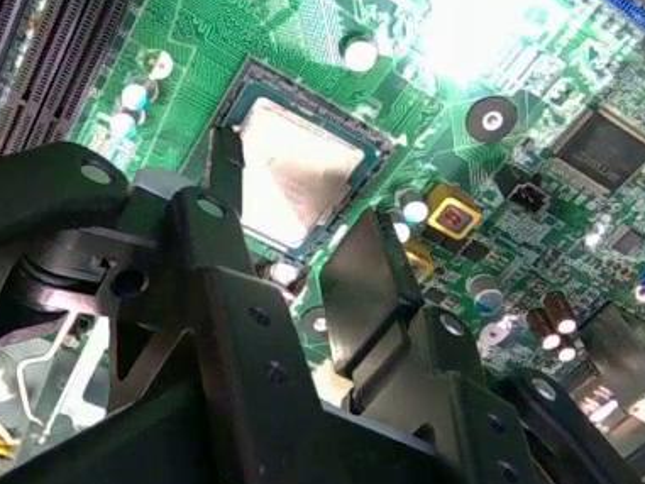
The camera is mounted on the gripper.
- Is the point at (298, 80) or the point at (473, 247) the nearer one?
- The point at (298, 80).
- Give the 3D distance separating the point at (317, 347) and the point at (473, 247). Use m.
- I get 0.055 meters.
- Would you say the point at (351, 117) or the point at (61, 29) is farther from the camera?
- The point at (351, 117) is further away.
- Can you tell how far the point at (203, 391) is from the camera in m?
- I'd say 0.080 meters.
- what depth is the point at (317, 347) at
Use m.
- About 0.206 meters from the camera.
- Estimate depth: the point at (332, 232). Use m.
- Depth: 0.181 meters.
